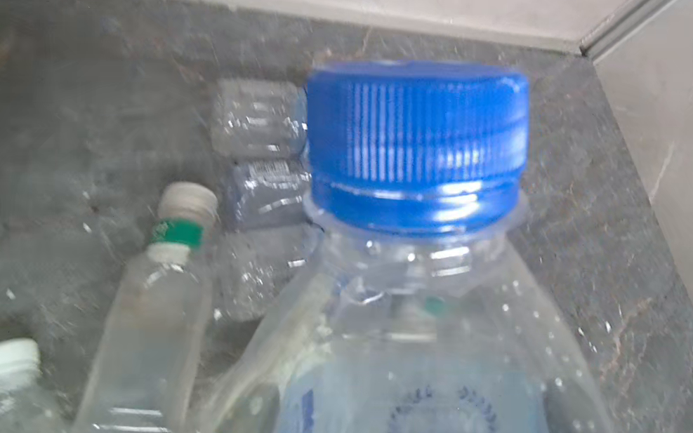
Operator: I want to know how far point 95,69 is from the camera. I need it in cm.
Robot: 43.0
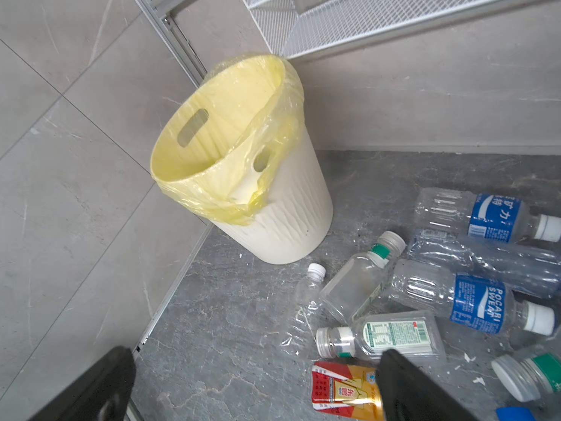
Operator: I want to know how far point 15,167 is from the camera. I need it in cm.
Robot: 42.9
